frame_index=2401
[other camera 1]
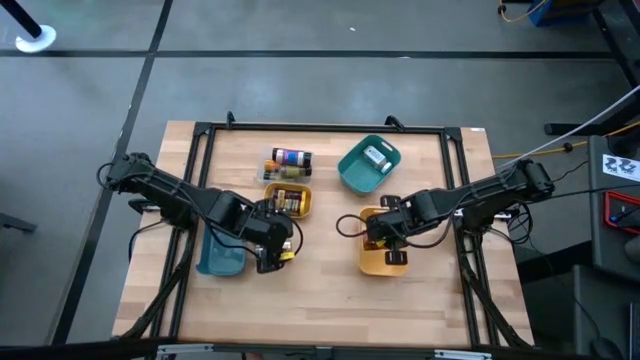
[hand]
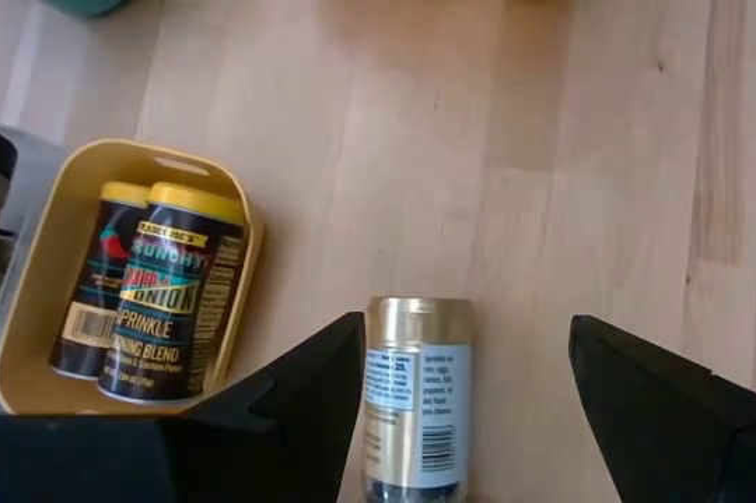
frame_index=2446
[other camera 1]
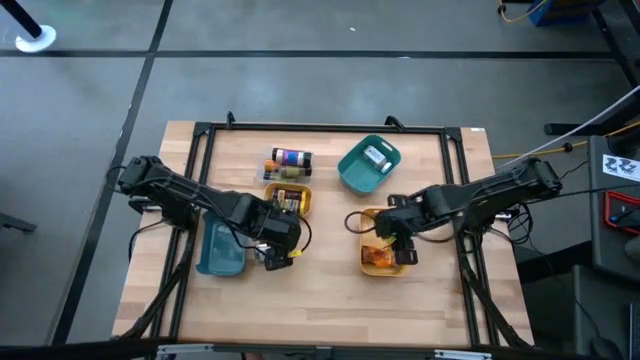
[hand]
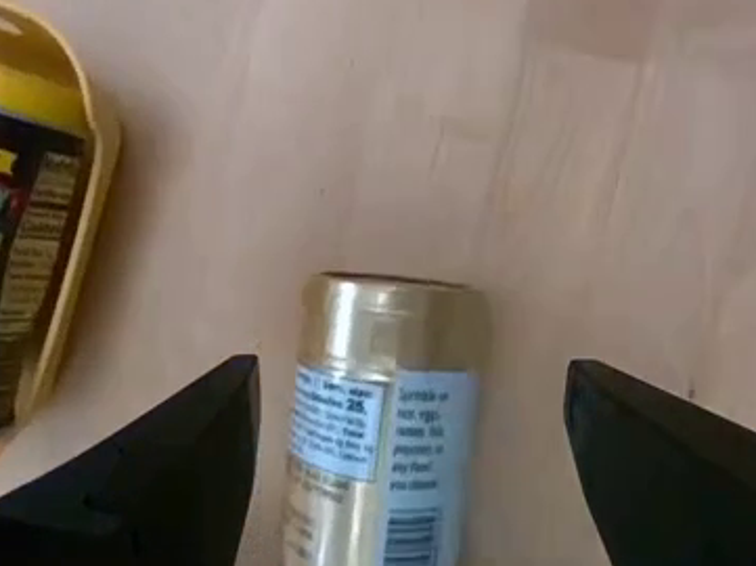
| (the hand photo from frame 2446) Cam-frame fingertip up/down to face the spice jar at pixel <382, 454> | down |
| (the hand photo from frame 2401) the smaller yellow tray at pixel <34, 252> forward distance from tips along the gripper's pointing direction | 127 mm |
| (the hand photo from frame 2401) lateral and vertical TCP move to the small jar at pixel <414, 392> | left: 11 mm; down: 89 mm |
